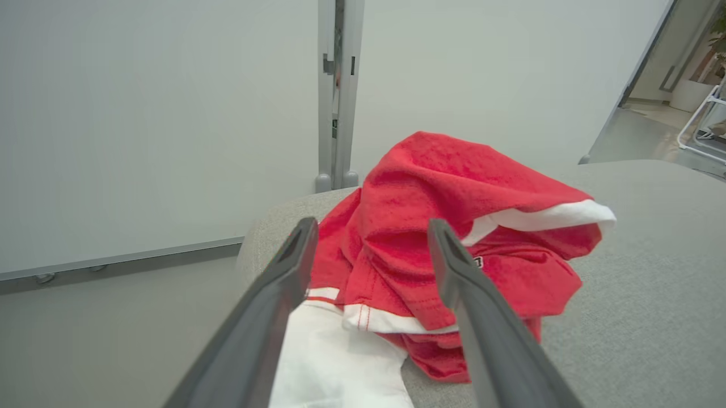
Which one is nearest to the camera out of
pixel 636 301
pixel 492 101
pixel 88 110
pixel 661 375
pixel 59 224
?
pixel 661 375

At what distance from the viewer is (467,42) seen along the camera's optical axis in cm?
62.7

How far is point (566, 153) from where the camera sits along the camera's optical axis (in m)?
0.985

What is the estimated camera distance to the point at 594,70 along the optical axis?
81.0cm

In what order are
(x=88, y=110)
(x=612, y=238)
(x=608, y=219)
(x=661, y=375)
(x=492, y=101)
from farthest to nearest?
(x=492, y=101), (x=88, y=110), (x=612, y=238), (x=661, y=375), (x=608, y=219)

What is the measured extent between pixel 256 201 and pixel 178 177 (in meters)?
0.168

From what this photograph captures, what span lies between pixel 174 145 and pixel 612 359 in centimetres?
69.9

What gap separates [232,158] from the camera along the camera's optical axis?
594 millimetres

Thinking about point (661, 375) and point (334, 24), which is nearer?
point (661, 375)

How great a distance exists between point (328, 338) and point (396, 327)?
0.059m

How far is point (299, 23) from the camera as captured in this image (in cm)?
50.3

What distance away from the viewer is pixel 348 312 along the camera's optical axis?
0.590 ft

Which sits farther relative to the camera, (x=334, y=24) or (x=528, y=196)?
(x=334, y=24)

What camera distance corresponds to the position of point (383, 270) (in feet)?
0.636

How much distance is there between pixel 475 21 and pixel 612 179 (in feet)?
1.430

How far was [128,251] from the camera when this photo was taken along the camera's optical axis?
2.042 feet

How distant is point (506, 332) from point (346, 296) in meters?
0.137

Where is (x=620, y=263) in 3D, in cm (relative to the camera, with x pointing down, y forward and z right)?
(7.0, 30.7, 29.5)

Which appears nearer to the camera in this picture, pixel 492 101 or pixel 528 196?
pixel 528 196

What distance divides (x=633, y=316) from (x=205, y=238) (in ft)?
2.527

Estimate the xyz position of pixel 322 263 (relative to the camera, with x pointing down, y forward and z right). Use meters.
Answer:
(0.057, 0.259, -0.037)

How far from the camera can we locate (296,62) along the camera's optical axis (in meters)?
0.538

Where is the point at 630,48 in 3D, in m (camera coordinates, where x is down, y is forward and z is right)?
(-0.477, 0.810, 0.829)
